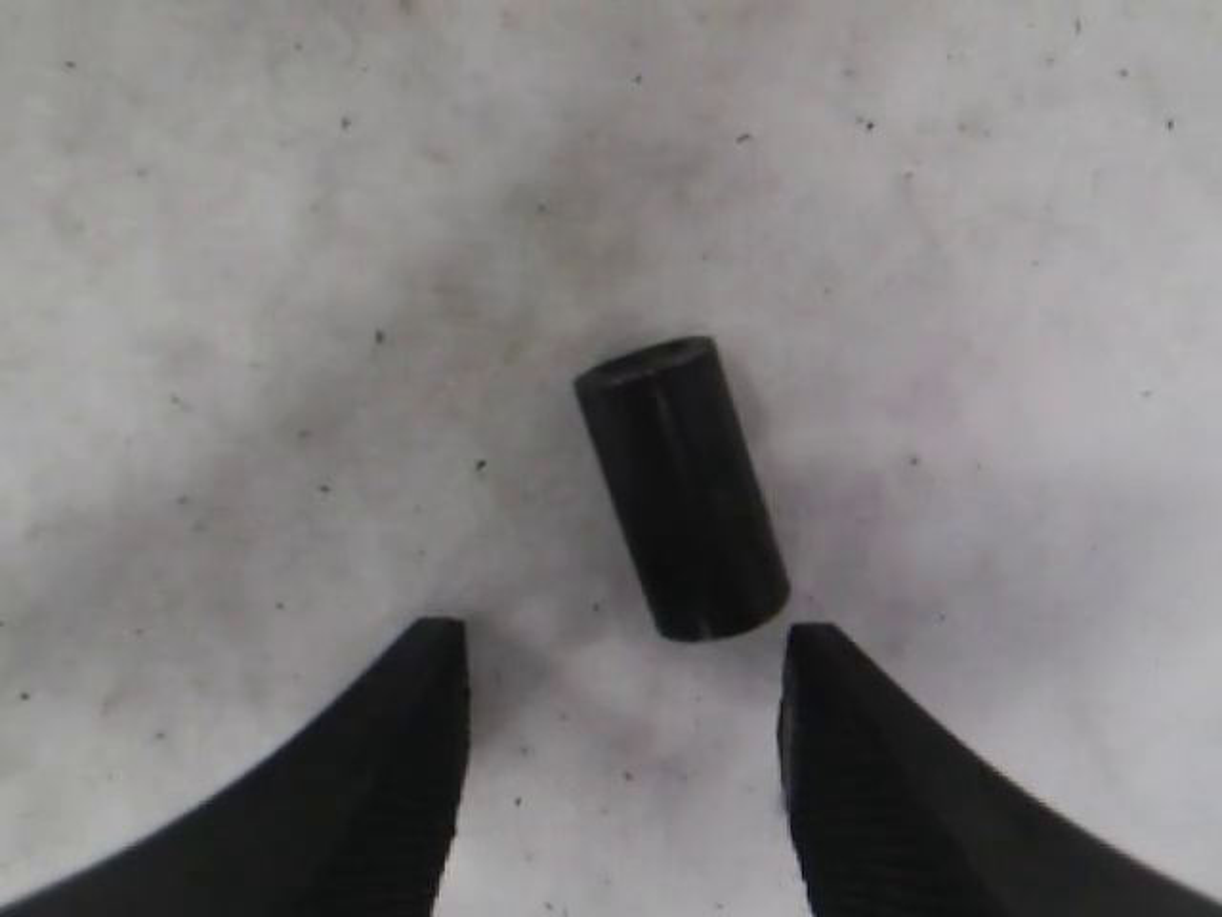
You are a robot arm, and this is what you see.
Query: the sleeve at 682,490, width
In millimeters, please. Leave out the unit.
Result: 18
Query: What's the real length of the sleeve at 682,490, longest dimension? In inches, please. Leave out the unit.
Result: 1.4
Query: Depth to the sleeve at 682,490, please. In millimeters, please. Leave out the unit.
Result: 109
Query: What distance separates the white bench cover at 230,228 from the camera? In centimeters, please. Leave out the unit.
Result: 11.0
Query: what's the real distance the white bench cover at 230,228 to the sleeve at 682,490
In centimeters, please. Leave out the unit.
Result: 6.1
